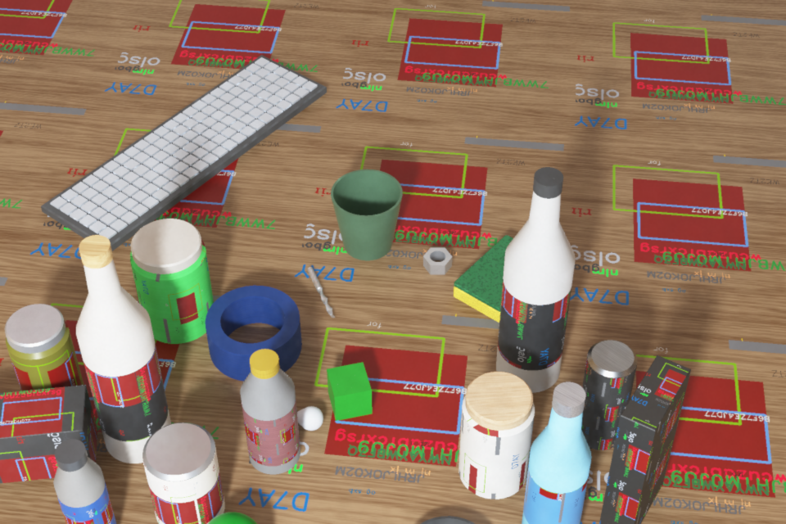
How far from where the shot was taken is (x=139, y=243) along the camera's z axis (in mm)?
1487

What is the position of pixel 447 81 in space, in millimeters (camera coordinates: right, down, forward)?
(82, -270, 1926)

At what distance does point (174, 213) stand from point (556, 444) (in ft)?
2.31

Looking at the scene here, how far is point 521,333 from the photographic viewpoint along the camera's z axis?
1.44m

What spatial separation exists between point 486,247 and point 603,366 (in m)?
0.36

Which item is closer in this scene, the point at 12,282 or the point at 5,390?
the point at 5,390

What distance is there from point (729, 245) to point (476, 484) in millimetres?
525

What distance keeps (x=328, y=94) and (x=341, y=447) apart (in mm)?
648

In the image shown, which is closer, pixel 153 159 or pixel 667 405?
pixel 667 405

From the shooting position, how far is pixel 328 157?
70.98 inches

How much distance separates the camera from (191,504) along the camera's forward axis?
4.326 feet

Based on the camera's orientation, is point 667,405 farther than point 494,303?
No

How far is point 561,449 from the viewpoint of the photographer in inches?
48.56

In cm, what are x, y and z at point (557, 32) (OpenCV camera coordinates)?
(25.8, -36.0, 201.5)

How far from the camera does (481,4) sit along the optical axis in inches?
81.52

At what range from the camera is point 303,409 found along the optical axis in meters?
1.46

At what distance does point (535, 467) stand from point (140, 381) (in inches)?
16.50

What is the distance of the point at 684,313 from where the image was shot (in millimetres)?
1589

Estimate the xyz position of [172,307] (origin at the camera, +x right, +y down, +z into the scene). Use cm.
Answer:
(-25.8, 5.3, 150.5)

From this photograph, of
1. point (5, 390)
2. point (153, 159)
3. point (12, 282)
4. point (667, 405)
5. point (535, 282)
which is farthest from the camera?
point (153, 159)

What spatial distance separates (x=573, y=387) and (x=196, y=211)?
699 millimetres

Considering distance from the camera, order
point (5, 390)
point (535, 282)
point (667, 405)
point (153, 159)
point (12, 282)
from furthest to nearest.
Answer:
point (153, 159), point (12, 282), point (5, 390), point (535, 282), point (667, 405)

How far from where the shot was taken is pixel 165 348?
1.55 m
